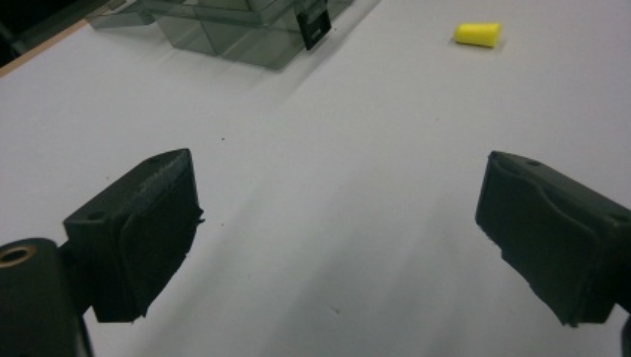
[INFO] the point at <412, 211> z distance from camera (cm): 13.6
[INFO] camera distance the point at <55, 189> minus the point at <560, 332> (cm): 9.4
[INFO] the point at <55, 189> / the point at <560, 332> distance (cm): 25.6
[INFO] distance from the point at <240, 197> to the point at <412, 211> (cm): 8.2
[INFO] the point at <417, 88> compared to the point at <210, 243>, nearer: point at <210, 243>
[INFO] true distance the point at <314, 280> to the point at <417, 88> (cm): 12.1
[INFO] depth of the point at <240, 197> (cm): 16.0
